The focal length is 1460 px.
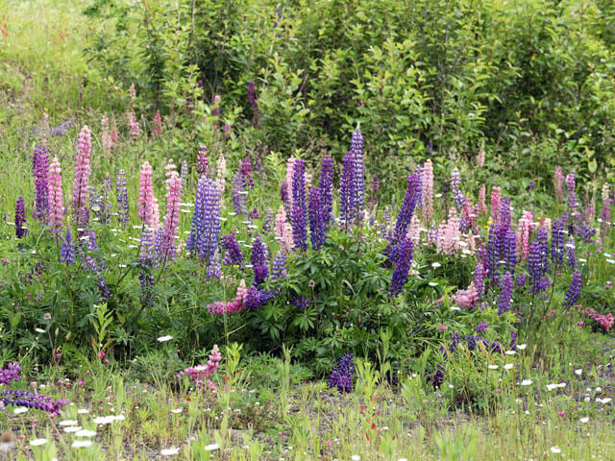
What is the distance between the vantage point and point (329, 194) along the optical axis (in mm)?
9703

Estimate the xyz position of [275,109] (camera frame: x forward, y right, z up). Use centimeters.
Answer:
(1695, -37, 141)

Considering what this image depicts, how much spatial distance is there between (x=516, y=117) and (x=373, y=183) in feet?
13.7

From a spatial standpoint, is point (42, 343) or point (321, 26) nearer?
point (42, 343)

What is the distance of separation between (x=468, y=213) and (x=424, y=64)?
5412 millimetres

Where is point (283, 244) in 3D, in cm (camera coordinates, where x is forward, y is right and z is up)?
(1033, -17, -10)

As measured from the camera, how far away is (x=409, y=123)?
16.9 meters

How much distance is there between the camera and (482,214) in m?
15.0

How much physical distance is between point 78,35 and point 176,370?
16212 mm

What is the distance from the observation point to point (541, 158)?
59.7ft

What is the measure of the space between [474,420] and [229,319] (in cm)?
210

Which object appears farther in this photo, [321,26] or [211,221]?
[321,26]

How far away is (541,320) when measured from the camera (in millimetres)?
10984

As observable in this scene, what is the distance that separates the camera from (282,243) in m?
10.3

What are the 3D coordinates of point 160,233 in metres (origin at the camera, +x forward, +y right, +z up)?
(9.34, -0.94, -0.02)

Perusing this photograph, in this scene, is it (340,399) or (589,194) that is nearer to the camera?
(340,399)

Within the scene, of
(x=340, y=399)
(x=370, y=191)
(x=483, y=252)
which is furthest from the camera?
(x=370, y=191)

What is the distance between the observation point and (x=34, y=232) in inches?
369

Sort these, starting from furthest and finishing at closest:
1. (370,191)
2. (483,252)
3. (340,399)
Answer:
(370,191)
(483,252)
(340,399)

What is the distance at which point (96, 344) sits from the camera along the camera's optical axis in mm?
8203

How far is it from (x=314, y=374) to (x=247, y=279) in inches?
41.4

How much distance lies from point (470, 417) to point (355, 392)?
2.29 feet

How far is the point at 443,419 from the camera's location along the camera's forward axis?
312 inches
